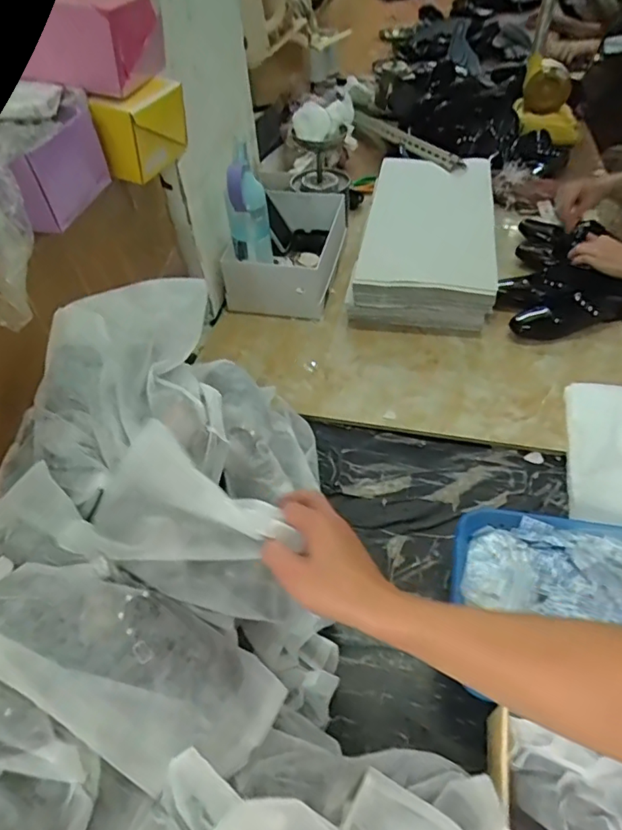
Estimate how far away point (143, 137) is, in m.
0.71
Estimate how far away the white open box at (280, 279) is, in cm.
118.8
